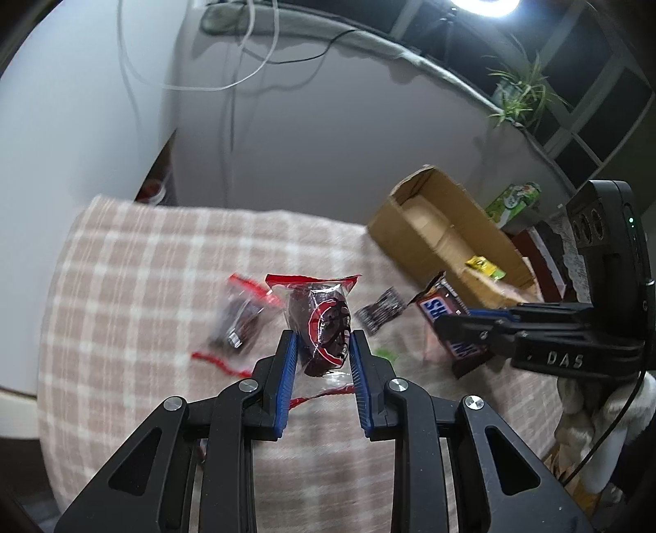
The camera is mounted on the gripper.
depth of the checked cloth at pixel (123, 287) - 0.173 m
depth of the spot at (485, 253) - 0.347 m
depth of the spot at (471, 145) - 0.589 m
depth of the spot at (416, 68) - 0.398 m
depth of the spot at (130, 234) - 0.195 m
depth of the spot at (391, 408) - 0.071 m
